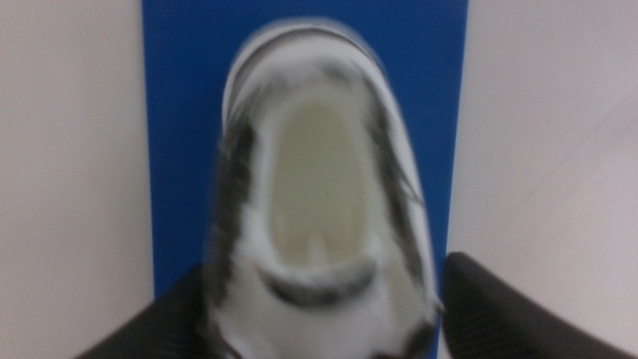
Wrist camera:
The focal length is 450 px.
Measured at the fingertips, my distance to the shoe is 26 mm.
